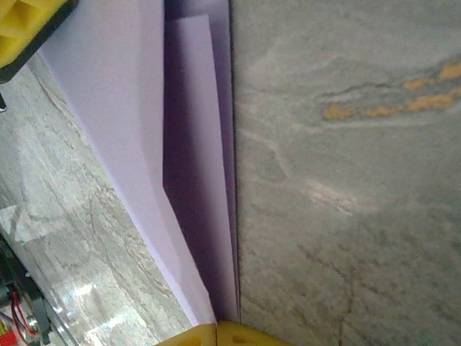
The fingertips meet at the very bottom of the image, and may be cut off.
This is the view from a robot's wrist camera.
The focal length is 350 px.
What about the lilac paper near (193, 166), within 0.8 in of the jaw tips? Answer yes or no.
No.
